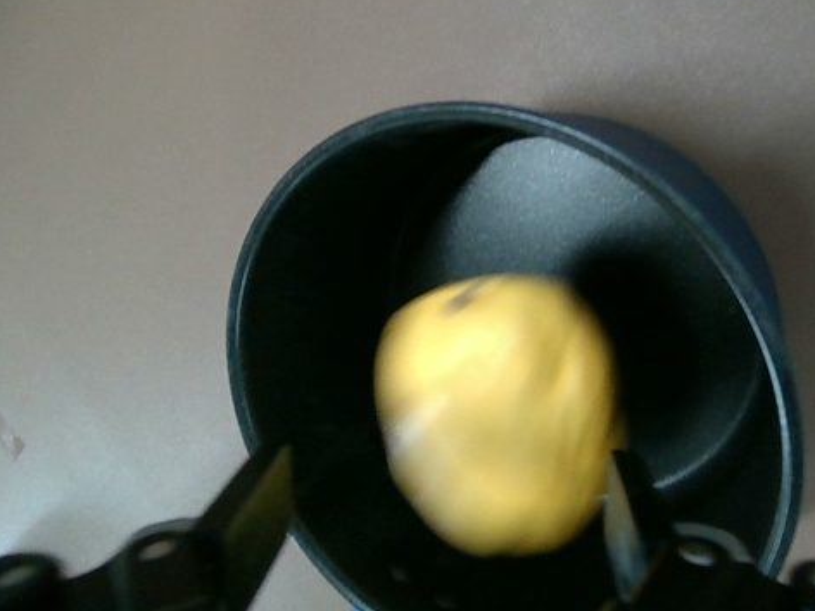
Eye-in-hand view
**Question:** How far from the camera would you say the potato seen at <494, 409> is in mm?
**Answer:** 175

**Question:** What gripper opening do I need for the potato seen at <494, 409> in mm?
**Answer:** 69

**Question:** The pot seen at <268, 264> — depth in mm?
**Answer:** 212

